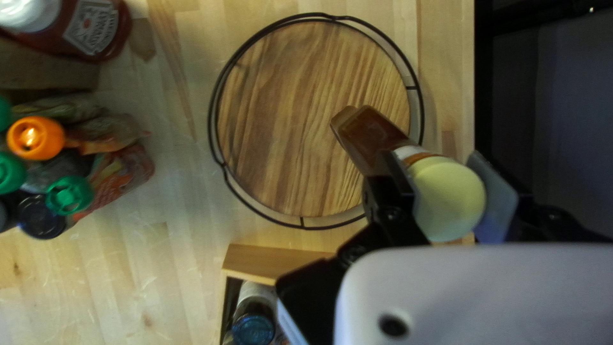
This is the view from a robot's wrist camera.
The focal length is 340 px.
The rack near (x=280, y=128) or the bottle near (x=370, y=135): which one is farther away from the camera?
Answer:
the rack
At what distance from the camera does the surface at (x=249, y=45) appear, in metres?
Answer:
0.372 m
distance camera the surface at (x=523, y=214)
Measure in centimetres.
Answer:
12.5 cm
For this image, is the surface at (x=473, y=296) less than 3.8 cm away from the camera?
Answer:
no
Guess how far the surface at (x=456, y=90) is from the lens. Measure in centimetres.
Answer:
42.4 cm
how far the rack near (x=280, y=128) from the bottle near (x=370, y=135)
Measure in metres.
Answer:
0.188 m
